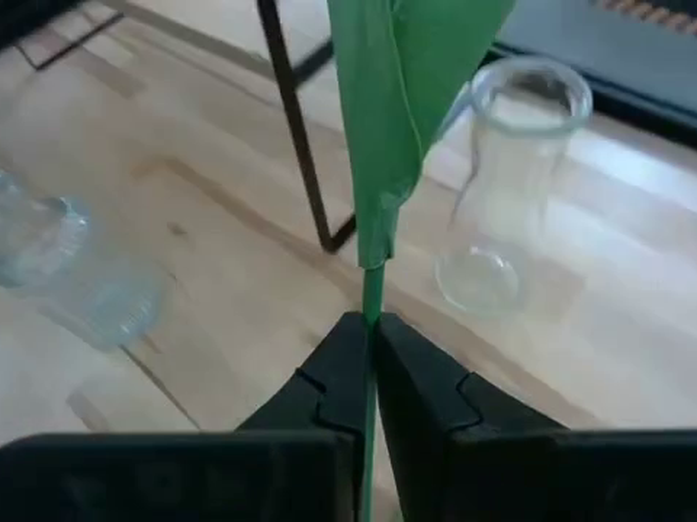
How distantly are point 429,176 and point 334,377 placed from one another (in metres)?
0.301

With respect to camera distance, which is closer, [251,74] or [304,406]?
[304,406]

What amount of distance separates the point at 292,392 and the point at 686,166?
0.375 meters

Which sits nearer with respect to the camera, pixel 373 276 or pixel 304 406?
pixel 304 406

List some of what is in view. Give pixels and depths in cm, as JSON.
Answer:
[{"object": "big leaf", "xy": [404, 87], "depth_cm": 9.3}, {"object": "carafe", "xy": [522, 173], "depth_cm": 21.2}]

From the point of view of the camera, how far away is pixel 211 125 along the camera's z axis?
404mm

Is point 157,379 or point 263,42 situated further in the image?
point 157,379

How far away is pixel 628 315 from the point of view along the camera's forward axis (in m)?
0.285

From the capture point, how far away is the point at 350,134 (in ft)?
0.313

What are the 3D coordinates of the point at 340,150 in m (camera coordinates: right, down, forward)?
(-0.007, -0.089, 0.376)

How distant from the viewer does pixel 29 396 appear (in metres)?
0.289

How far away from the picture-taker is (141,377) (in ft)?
0.951

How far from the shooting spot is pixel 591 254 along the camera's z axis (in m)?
0.310

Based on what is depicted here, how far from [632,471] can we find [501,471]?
0.011 meters

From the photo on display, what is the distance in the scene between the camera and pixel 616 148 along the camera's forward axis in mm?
351

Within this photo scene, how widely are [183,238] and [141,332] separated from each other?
75mm

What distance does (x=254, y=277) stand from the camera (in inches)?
12.66

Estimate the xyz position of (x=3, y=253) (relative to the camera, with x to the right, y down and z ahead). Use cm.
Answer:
(-16.7, -0.4, 22.2)
